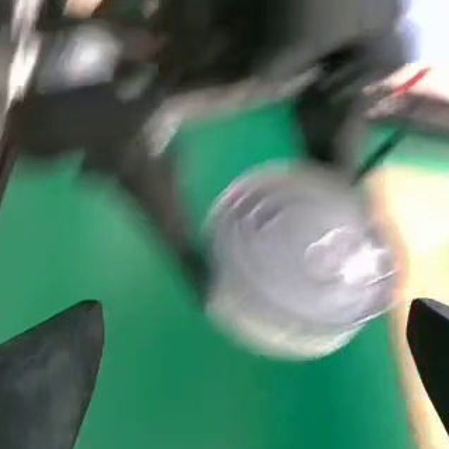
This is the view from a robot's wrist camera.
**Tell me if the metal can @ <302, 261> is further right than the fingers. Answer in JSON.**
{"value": true}

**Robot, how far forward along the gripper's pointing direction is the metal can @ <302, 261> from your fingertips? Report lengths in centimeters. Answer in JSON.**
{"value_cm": 8.4}

